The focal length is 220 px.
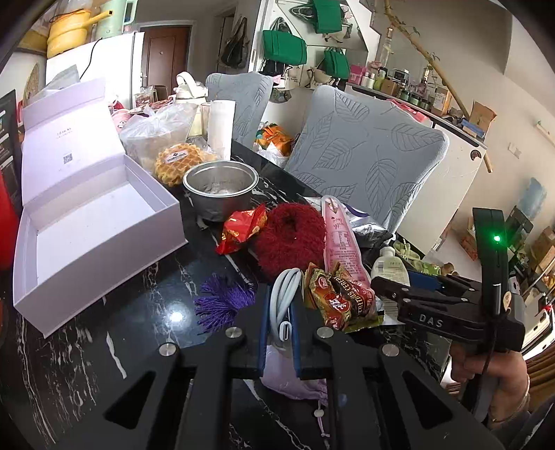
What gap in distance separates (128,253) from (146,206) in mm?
125

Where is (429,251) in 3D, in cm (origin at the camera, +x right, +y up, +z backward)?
(127.8, -20.9, -146.3)

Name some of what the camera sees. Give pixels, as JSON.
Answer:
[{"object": "lilac pouch", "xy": [292, 377]}, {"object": "white cable", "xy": [283, 295]}]

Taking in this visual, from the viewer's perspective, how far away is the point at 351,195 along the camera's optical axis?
548mm

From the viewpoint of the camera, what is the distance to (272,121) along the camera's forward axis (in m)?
2.088

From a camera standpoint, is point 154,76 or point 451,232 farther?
point 154,76

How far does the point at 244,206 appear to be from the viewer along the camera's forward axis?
0.870 ft

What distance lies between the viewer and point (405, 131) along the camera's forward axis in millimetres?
449

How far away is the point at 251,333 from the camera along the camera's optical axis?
0.076 metres

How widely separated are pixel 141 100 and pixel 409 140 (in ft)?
2.969

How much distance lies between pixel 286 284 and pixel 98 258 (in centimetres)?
17.2

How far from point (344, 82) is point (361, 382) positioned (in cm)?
286.5

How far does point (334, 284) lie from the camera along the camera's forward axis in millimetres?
161

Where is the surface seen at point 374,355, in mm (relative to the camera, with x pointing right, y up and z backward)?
(36, -48, -62)

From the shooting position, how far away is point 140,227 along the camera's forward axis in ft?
0.572

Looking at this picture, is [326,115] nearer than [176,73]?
Yes

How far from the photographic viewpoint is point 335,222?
240 mm

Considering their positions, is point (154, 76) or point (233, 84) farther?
point (154, 76)
